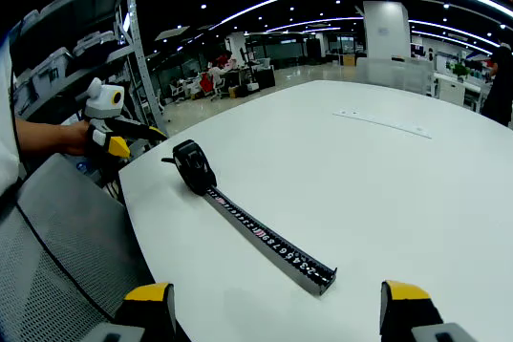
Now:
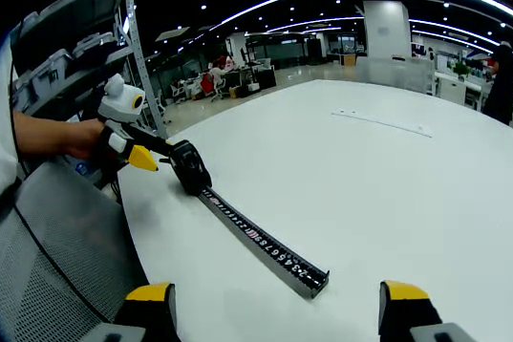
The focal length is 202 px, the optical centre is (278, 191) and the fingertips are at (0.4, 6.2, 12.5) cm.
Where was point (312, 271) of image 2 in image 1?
[320, 268]
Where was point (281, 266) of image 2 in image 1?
[289, 263]
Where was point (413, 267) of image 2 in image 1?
[414, 265]
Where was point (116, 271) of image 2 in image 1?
[120, 270]
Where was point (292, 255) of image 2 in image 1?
[300, 253]
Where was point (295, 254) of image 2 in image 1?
[303, 252]
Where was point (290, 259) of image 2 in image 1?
[298, 257]
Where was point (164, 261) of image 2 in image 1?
[168, 259]
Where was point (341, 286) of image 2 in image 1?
[346, 284]
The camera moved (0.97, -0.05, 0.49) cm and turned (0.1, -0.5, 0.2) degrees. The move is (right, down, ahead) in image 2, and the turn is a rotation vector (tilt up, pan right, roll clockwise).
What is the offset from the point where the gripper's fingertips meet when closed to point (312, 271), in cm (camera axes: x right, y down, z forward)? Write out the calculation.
Match in image 1: (320, 268)
Lens distortion: small
With the camera's turn undone = (320, 268) rotated by (-0.1, 0.5, -0.2) degrees = (322, 268)
Disparity in x = 322 - 312 = 10 px
Pixels from centre = 322 - 278 = 44 px
Depth = (focal length * move right - pixels from centre * move ahead) / disparity = (202 * 0.97 - 44 * 0.49) / 10 = (195.94 - 21.56) / 10 = 174.38 / 10 = 17.4 cm
Right of the camera ≈ 3.1 cm
Down from the camera ≈ 7.4 cm
From the fingertips = (right, down, depth) - fingertips = (3.1, 7.4, 17.4) - (0.4, 6.2, 12.5) = (2.7, 1.2, 4.9) cm
Between the fingers? no
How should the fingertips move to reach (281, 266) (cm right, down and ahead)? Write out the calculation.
Match in image 1: (289, 263)
Lens distortion: small
With the camera's turn undone = (289, 263) rotated by (-0.1, 0.5, -0.2) degrees = (291, 263)
Disparity in x = 291 - 281 = 10 px
Pixels from centre = 291 - 278 = 13 px
Depth = (focal length * move right - pixels from centre * move ahead) / disparity = (202 * 0.97 - 13 * 0.49) / 10 = (195.94 - 6.37) / 10 = 189.57 / 10 = 19.0 cm
Right of the camera ≈ 0.3 cm
Down from the camera ≈ 7.4 cm
From the fingertips = (right, down, depth) - fingertips = (0.3, 7.4, 19.0) - (0.4, 6.2, 12.5) = (-0.1, 1.2, 6.5) cm
Between the fingers? no
